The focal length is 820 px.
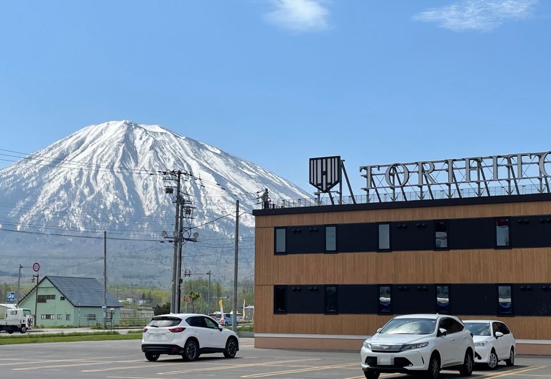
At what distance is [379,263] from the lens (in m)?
42.6

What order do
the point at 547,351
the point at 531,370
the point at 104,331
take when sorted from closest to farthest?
the point at 531,370 → the point at 547,351 → the point at 104,331

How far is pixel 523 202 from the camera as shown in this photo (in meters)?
39.5

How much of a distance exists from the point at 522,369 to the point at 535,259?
13.3 meters

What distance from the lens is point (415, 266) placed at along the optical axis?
41719 millimetres

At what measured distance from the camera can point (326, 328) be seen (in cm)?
4341

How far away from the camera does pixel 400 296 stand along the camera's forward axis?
41.9 metres

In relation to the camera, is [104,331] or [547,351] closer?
[547,351]

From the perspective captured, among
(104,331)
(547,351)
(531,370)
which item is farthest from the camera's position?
(104,331)

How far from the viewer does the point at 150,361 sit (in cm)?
3028

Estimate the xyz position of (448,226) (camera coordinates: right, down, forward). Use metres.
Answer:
(8.73, 1.87, 41.16)

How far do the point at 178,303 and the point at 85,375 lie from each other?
3578cm

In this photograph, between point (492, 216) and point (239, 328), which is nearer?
point (492, 216)

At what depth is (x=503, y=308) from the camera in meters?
39.6

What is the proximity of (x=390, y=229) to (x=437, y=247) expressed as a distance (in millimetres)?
2692

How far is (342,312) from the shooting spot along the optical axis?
43.2 metres

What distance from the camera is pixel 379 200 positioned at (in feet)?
144

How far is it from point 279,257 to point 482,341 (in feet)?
64.8

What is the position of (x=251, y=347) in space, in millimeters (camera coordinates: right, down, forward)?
(-1365, 8819, 45656)

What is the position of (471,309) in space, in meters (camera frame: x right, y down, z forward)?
(9.70, 5.92, 40.34)

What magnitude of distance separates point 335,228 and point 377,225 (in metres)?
2.45

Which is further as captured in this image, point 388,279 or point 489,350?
point 388,279

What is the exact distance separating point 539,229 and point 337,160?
43.5ft
